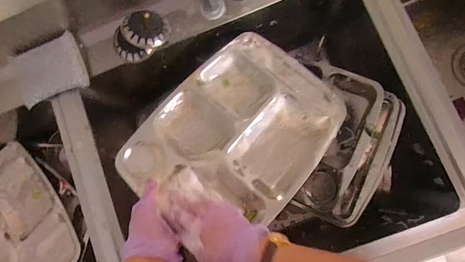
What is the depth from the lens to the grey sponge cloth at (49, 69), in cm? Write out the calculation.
Edge pixels: (13, 79), (80, 52)
Real size across the line of sight ~ 12.4 cm
Apparent size = sqrt((80 - 13)**2 + (79 - 52)**2) = 72 px
Focal length ~ 300 px
Depth = focal length * real size / apparent size = 300 * 12.4 / 72 = 51.7 cm
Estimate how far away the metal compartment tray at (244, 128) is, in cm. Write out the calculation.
Edge pixels: (267, 40), (138, 195)
Real size across the line of sight ~ 33.4 cm
Apparent size = sqrt((267 - 138)**2 + (195 - 40)**2) = 202 px
Depth = focal length * real size / apparent size = 300 * 33.4 / 202 = 49.6 cm
